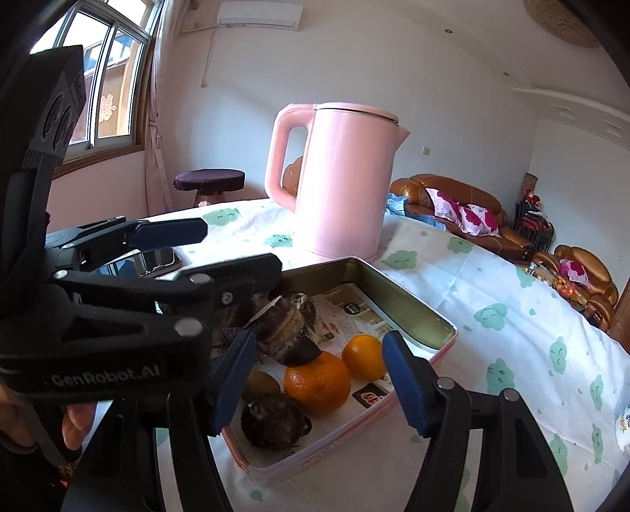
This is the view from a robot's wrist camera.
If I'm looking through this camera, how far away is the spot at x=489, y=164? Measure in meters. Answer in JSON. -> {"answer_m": 2.664}
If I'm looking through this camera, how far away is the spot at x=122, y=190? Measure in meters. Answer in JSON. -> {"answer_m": 1.369}
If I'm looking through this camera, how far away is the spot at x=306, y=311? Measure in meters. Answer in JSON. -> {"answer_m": 0.218}
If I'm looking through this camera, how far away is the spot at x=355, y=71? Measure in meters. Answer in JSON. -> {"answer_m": 1.842}
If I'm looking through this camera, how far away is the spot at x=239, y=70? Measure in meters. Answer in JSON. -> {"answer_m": 1.612}
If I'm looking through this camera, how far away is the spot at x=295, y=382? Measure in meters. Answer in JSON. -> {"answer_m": 0.146}
